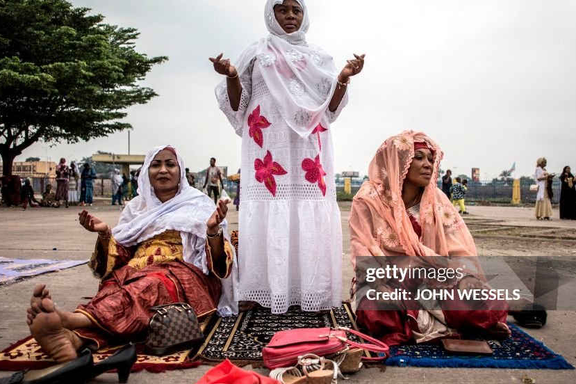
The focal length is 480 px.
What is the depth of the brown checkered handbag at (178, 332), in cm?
259.2
